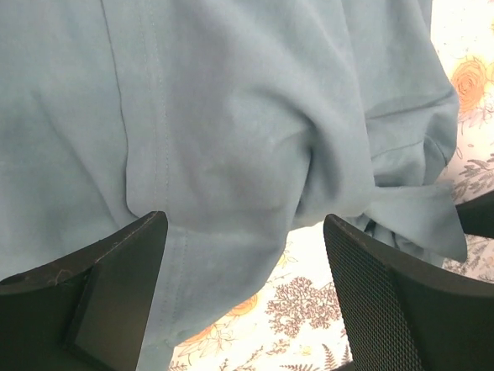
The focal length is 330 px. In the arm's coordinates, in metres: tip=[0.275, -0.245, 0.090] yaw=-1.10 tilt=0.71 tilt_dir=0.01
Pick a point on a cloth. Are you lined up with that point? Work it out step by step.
Cloth: at (228, 111)
Spot straight below the gripper: (216, 194)
Offset right in the picture ≈ 0.005 m
Offset up in the picture ≈ 0.047 m
Picture right, in the arm's axes = (cos(yaw), sin(yaw)) = (cos(-1.10), sin(-1.10)) = (0.454, -0.891)
Picture up, in the arm's axes = (-sin(yaw), cos(yaw)) = (0.891, 0.454)
Move = offset right × picture right + offset up × picture up = 0.005 × (0.454, -0.891) + 0.047 × (0.891, 0.454) = (0.044, 0.017) m
New position = tip + move = (0.275, -0.245) + (0.044, 0.017) = (0.319, -0.228) m
Length of the move = √(0.044² + 0.017²) = 0.047 m
Lined up (within 0.02 m)? 0.047 ≥ 0.02, so no
